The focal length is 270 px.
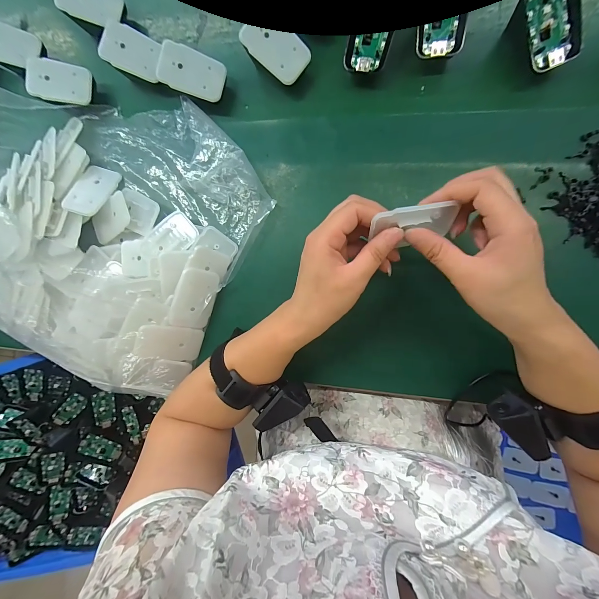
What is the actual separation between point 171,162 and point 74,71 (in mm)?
147

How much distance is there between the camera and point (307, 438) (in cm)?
33.8

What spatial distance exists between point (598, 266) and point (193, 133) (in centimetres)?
43.6

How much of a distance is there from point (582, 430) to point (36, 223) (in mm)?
568

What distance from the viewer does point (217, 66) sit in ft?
0.968

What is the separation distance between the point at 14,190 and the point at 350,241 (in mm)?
387

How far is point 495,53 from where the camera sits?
0.913 ft

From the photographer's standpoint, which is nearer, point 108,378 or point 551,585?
point 551,585

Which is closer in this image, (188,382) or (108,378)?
(188,382)

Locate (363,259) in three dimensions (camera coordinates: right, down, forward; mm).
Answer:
(50, -31, 215)

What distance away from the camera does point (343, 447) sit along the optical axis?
25.0cm

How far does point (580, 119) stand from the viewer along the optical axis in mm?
257

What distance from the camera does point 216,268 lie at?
314 millimetres

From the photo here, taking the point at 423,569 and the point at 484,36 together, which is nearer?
the point at 423,569

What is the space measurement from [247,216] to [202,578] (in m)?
0.301

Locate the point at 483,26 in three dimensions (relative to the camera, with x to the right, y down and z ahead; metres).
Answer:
(0.184, -0.272, 0.273)

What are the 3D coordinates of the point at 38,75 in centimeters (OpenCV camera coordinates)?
(-29.3, -25.2, 30.8)

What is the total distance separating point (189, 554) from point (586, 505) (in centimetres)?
33.1

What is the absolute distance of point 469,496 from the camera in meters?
0.194

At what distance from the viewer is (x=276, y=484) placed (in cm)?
22.1

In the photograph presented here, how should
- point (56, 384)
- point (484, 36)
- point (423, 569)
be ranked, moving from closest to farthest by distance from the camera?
1. point (423, 569)
2. point (484, 36)
3. point (56, 384)

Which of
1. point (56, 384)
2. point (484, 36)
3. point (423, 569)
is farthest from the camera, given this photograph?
point (56, 384)

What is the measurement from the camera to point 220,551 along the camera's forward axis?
6.45 inches
